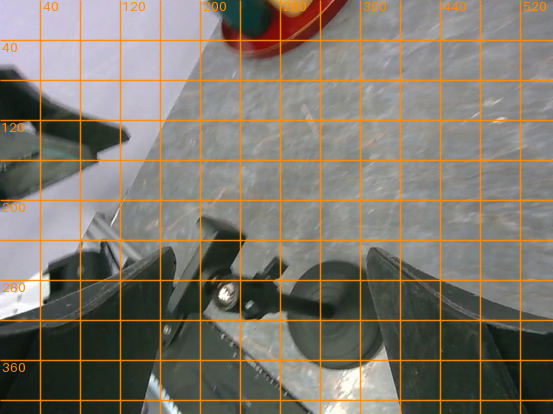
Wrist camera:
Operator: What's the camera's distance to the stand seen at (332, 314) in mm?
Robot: 345 mm from the camera.
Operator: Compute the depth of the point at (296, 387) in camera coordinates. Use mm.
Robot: It's about 363 mm away.
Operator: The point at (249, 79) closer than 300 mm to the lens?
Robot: No.
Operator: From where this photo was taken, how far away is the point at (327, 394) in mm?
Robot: 342 mm.
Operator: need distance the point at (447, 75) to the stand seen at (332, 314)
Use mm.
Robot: About 297 mm.
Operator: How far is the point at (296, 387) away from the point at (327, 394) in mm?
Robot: That's roughly 37 mm.
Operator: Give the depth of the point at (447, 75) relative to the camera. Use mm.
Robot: About 382 mm from the camera.
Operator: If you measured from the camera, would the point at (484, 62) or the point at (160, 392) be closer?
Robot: The closer one is the point at (484, 62).
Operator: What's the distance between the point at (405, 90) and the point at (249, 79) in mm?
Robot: approx 288 mm
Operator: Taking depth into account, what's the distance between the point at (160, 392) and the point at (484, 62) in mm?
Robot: It comes to 579 mm.
